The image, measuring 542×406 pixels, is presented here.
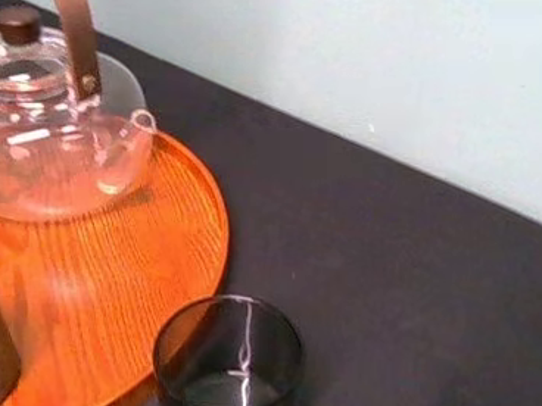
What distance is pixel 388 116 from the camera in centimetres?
47.8

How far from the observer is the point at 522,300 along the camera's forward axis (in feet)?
1.162

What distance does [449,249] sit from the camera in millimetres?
391

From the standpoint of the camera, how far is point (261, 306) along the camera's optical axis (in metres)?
0.269

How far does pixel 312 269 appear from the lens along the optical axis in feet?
1.212

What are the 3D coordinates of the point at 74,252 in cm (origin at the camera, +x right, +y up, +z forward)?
(-12.7, -3.2, 37.0)

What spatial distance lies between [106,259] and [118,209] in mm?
52

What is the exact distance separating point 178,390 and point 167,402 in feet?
0.173

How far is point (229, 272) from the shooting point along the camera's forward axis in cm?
36.4

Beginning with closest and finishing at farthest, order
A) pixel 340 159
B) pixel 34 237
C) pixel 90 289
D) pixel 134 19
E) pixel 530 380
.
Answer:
1. pixel 530 380
2. pixel 90 289
3. pixel 34 237
4. pixel 340 159
5. pixel 134 19

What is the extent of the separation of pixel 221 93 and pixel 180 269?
253mm

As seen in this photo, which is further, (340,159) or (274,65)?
(274,65)

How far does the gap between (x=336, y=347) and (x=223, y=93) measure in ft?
1.049

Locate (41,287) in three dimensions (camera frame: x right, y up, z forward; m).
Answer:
(-0.138, -0.051, 0.344)

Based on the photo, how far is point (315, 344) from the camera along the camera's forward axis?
1.048 ft

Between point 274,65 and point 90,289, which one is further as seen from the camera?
point 274,65

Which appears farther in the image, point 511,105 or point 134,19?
point 134,19

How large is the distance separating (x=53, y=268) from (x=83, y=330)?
0.058 m

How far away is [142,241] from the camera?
0.379 m

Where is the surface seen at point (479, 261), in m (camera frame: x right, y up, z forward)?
(0.137, -0.039, 0.382)

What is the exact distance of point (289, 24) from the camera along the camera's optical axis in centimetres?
50.4

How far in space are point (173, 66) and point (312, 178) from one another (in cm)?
24.1

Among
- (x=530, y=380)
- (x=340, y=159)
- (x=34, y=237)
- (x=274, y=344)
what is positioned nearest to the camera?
(x=274, y=344)
